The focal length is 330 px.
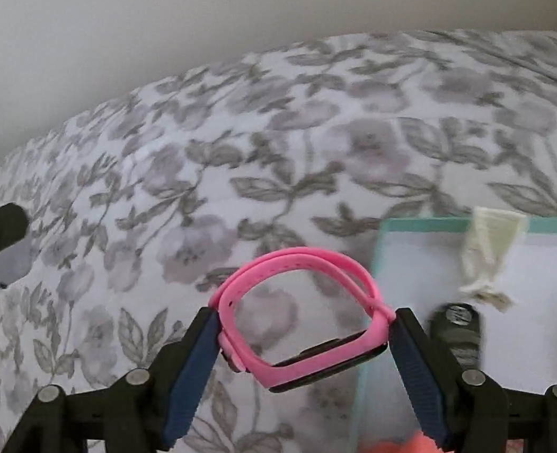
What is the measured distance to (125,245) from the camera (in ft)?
0.990

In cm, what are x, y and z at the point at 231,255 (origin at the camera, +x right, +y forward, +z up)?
(-3.7, 25.4, -2.3)

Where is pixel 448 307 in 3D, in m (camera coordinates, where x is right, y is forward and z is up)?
(0.098, 0.166, -0.047)

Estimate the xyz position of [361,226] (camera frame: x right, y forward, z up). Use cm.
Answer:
(6.0, 23.1, 0.0)

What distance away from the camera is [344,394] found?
178mm

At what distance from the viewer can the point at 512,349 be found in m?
0.151

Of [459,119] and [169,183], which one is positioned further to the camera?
[169,183]

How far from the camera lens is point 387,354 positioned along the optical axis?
0.179 m

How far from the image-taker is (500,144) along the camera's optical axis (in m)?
0.221

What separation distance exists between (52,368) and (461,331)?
36.8 cm

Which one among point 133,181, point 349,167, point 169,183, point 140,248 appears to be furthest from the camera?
point 133,181

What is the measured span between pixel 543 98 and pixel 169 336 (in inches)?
16.18

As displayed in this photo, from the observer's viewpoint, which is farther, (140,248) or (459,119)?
(140,248)

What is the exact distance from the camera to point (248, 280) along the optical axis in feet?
0.404

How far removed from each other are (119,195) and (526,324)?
39.7 cm

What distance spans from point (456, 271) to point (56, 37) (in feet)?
2.266

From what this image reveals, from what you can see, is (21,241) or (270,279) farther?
(21,241)

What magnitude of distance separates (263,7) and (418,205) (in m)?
0.351

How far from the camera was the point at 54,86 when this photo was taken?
0.512 metres

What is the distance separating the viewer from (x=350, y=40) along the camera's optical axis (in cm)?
35.7

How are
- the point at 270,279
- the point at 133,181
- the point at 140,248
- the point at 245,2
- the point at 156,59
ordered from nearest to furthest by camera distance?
1. the point at 270,279
2. the point at 140,248
3. the point at 133,181
4. the point at 245,2
5. the point at 156,59

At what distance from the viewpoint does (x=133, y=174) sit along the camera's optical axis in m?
0.353

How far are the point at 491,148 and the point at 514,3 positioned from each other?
0.967 feet
